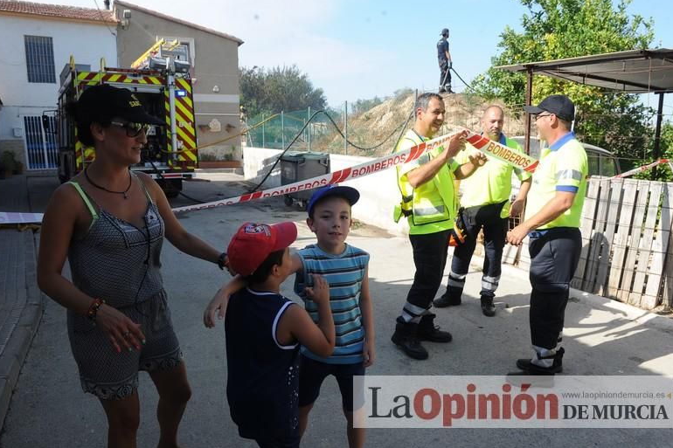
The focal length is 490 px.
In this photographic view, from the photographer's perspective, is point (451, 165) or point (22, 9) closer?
point (451, 165)

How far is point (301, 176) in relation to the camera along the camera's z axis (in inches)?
453

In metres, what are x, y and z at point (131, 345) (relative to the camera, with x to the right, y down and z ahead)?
(-0.79, 0.47, 1.89)

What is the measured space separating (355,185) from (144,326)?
26.9ft

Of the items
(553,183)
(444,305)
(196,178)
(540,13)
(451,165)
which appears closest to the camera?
(553,183)

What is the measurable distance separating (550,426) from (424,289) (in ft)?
4.04

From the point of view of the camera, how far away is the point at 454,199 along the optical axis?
384 cm

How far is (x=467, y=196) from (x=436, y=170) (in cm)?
150

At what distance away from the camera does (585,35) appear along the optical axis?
12.3 metres

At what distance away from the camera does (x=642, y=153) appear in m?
12.0

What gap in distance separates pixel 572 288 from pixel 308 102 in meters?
48.9

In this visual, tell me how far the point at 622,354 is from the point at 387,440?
222 centimetres

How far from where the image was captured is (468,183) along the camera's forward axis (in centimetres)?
486

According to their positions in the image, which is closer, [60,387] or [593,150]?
[60,387]

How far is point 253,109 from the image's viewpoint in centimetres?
4454

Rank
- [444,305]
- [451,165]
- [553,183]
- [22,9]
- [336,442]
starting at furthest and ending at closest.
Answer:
[22,9], [444,305], [451,165], [553,183], [336,442]

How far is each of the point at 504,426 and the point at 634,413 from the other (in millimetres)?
846

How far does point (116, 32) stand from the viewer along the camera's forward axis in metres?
23.2

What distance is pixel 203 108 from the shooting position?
2500 centimetres

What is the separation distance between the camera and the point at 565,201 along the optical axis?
3056 mm

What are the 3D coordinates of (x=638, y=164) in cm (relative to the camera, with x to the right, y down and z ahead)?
(715, -141, 1160)

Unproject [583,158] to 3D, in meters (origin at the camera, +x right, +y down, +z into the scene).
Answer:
(1.58, -0.42, 3.14)

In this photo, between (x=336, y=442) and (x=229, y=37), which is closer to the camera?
(x=336, y=442)
